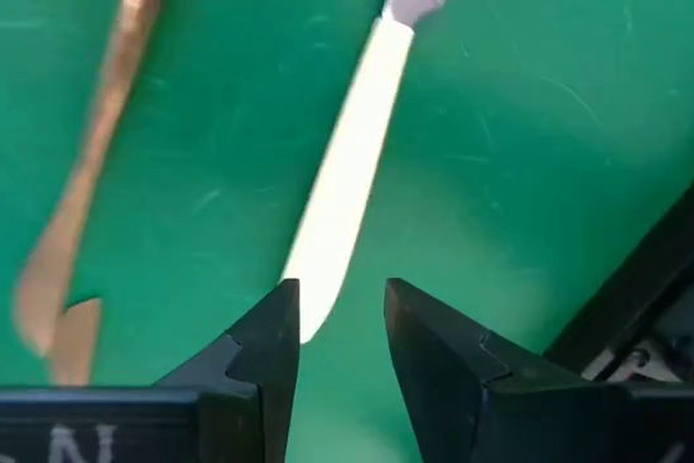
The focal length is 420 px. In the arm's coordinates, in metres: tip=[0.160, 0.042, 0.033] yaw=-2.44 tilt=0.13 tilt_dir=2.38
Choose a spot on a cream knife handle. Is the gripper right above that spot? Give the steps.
Cream knife handle: pixel (346, 193)
Going straight down, the gripper lands at: (346, 245)
Gap right in the image ≈ -0.001 m
Gap up in the image ≈ 0.016 m
Image right, in the arm's axes = (cos(yaw), sin(yaw)) = (cos(-2.44), sin(-2.44)) = (-0.764, -0.645)
Image up, in the arm's axes = (-sin(yaw), cos(yaw)) = (0.645, -0.764)
Move = gap right × image right + gap up × image up = -0.001 × (-0.764, -0.645) + 0.016 × (0.645, -0.764) = (0.011, -0.012) m
Target = tip + move = (0.160, 0.042) + (0.011, -0.012) = (0.171, 0.030) m
Distance to move = √(0.011² + (-0.012)²) = 0.016 m
Lined up (within 0.02 m)? 0.016 < 0.02, so yes
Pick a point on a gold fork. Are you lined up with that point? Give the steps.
Gold fork: pixel (71, 245)
Going straight down, the gripper lands at: (346, 245)
Gap right in the image ≈ -0.092 m
Gap up in the image ≈ -0.002 m
Image right, in the arm's axes = (cos(yaw), sin(yaw)) = (cos(-2.44), sin(-2.44)) = (-0.764, -0.645)
Image up, in the arm's axes = (-sin(yaw), cos(yaw)) = (0.645, -0.764)
Move = gap right × image right + gap up × image up = -0.092 × (-0.764, -0.645) + (-0.002) × (0.645, -0.764) = (0.069, 0.061) m
Target = tip + move = (0.160, 0.042) + (0.069, 0.061) = (0.229, 0.103) m
Distance to move = √(0.069² + 0.061²) = 0.092 m
Lined up (within 0.02 m)? 0.092 ≥ 0.02, so no
